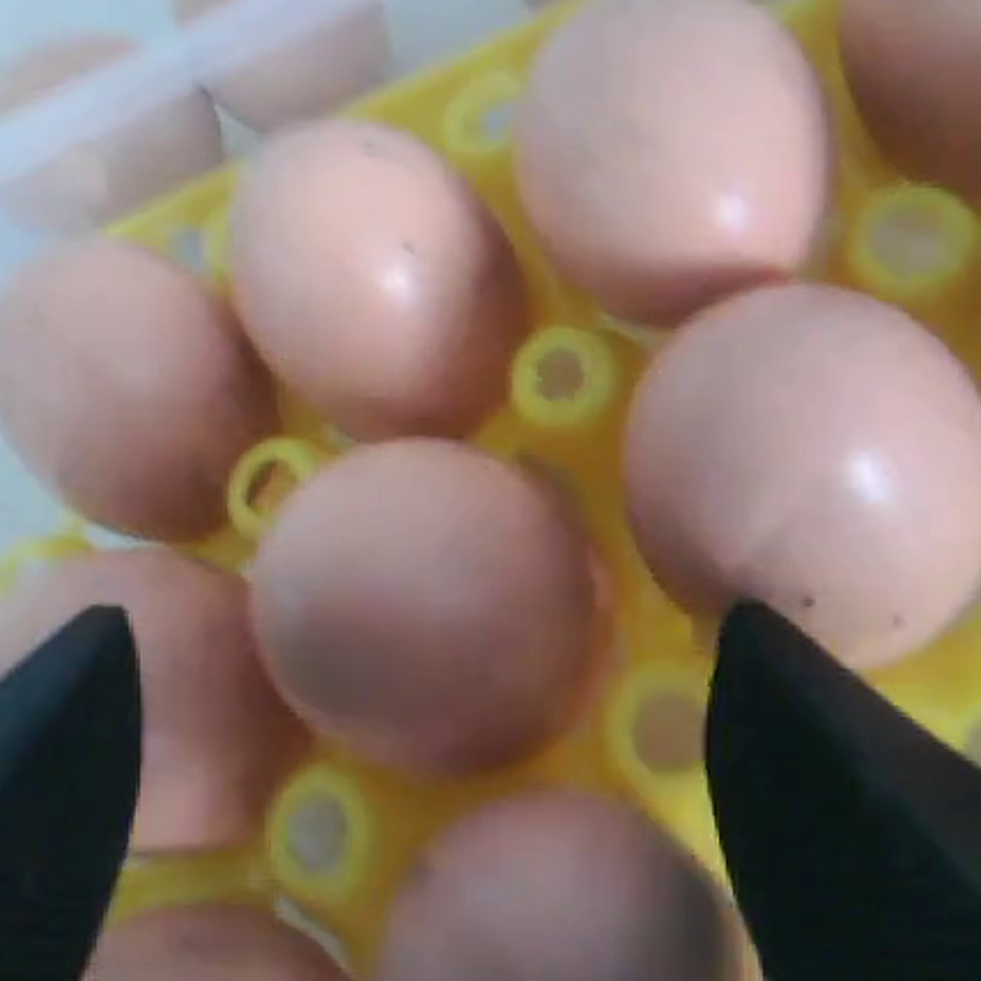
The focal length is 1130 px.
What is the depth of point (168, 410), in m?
0.17
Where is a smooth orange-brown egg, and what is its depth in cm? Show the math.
Position in the image: (423, 605)
Edges: (271, 528), (580, 682)
Apparent span = √((580 - 271)² + (682 - 528)²) = 345 px
Physical span ≈ 4.2 cm
Depth = focal length × physical span / apparent span = 1130 × 4.2 / 345 = 13.8 cm
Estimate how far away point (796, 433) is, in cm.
11.7
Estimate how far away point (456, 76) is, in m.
0.20
